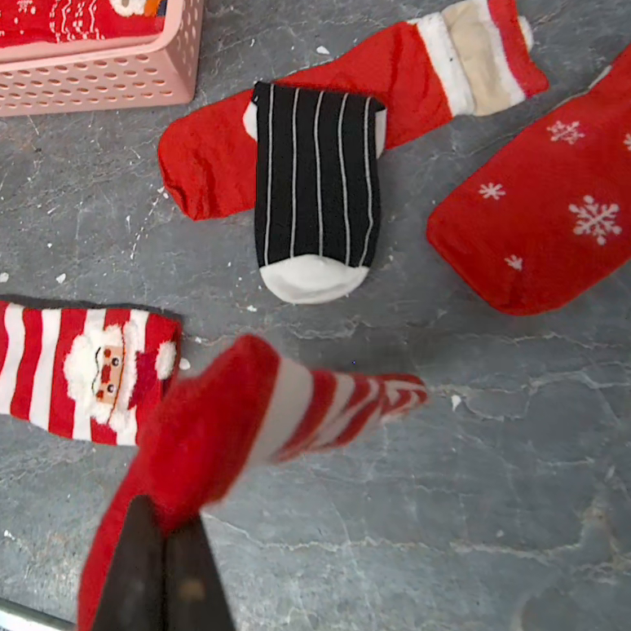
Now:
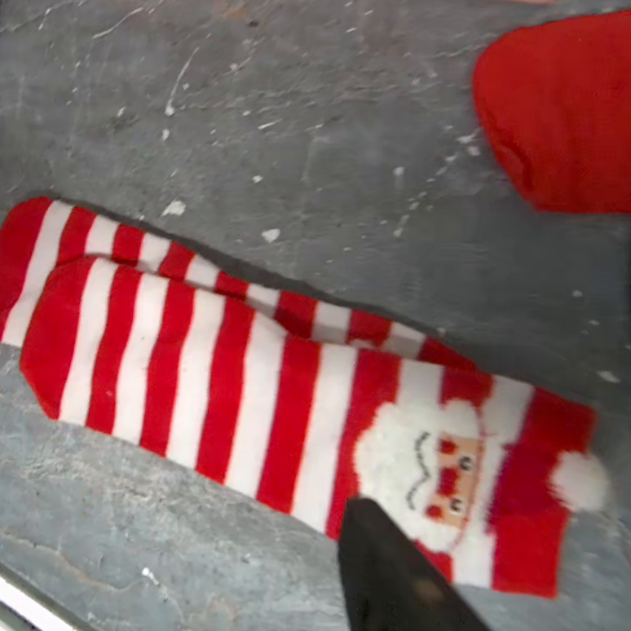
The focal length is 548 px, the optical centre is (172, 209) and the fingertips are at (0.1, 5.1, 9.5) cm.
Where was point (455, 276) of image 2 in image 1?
[166, 273]
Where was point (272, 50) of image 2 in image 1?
[50, 164]
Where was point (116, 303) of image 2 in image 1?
out of view
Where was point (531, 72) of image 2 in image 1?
[182, 143]
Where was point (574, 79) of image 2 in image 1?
[204, 142]
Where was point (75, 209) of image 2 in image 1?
out of view
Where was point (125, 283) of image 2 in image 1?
out of view
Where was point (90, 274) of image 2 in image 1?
out of view
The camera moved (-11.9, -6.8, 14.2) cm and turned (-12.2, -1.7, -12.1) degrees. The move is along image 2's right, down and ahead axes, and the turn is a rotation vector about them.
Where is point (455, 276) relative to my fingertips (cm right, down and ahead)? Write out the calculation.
Same point in image 1: (166, 273)
Lens distortion: small
With the camera's turn undone = (166, 273) rotated by (12.2, 1.7, 12.1) degrees = (181, 156)
Shift in x = 181 - 455 = -274 px
Pixels from centre = 181 - 172 = 9 px
Depth = (focal length × move right - pixels from centre × move ahead) / shift = (548 × (-11.9) - 9 × 14.2) / (-274) = (-6521.2 - 127.8) / (-274) = -6649 / (-274) = 24.3 cm
Right of the camera ≈ 12.6 cm
Down from the camera ≈ 2.8 cm
From the fingertips = (right, down, depth) - fingertips = (12.6, 2.8, 24.3) - (0.1, 5.1, 9.5) = (12.5, -2.3, 14.8) cm
Is that point where the fingertips would close? no
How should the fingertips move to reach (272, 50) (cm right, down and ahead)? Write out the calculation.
Same point in image 1: (50, 164)
Lens distortion: small
With the camera's turn undone = (50, 164) rotated by (12.2, 1.7, 12.1) degrees = (87, 20)
Shift in x = 87 - 272 = -185 px
Pixels from centre = 87 - 172 = -85 px
Depth = (focal length × move right - pixels from centre × move ahead) / shift = (548 × (-11.9) - (-85) × 14.2) / (-185) = (-6521.2 - (-1207)) / (-185) = -5314.2 / (-185) = 28.7 cm
Right of the camera ≈ 5.3 cm
Down from the camera ≈ -7.7 cm
From the fingertips = (right, down, depth) - fingertips = (5.3, -7.7, 28.7) - (0.1, 5.1, 9.5) = (5.2, -12.8, 19.2) cm
Is that point where the fingertips would close? no
